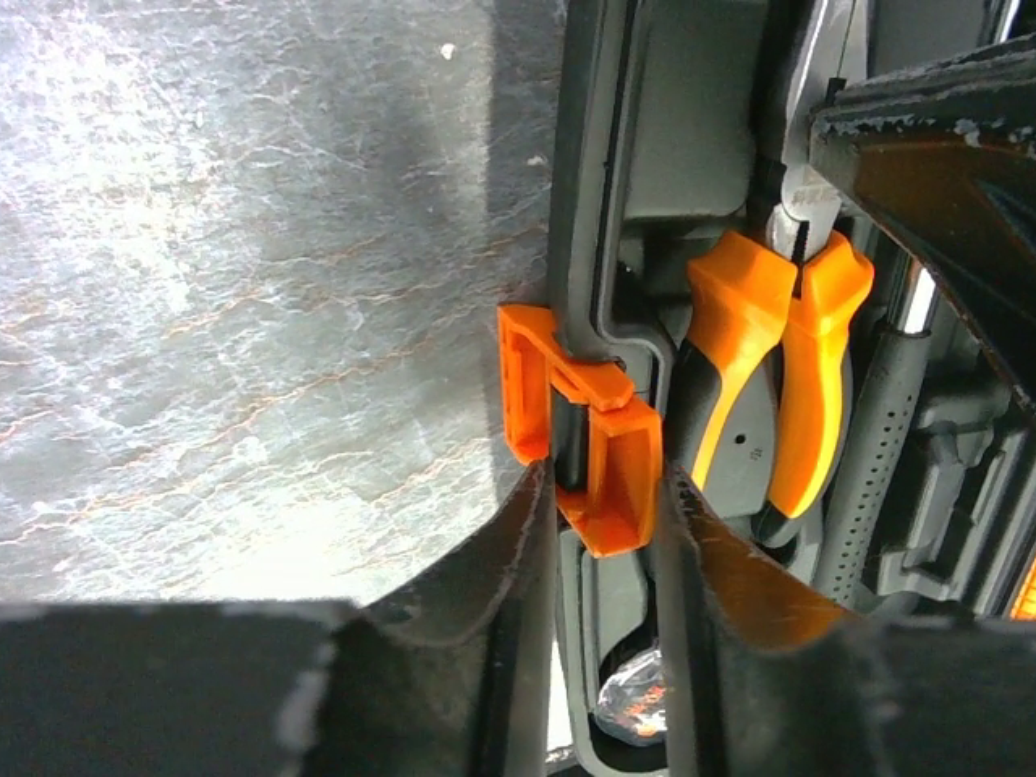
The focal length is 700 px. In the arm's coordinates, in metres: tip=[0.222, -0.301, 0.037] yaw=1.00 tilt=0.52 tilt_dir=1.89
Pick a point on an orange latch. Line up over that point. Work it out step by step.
Orange latch: at (624, 470)
Going straight down, the gripper lands at: (609, 477)
Gap right in the picture ~ -0.001 m
Gap up in the picture ~ 0.010 m
Picture right, in the arm's axes = (cos(yaw), sin(yaw)) = (cos(1.00), sin(1.00)) = (0.540, 0.841)
Picture up, in the arm's axes = (-sin(yaw), cos(yaw)) = (-0.841, 0.540)
Move = gap right * picture right + gap up * picture up = -0.001 * (0.540, 0.841) + 0.010 * (-0.841, 0.540) = (-0.009, 0.005) m
Goal = tip + move = (0.222, -0.301) + (-0.009, 0.005) = (0.213, -0.296) m
Distance to move = sqrt((-0.009)**2 + 0.005**2) = 0.010 m
Lined up before the move (within 0.02 m)? 0.010 < 0.02, so yes
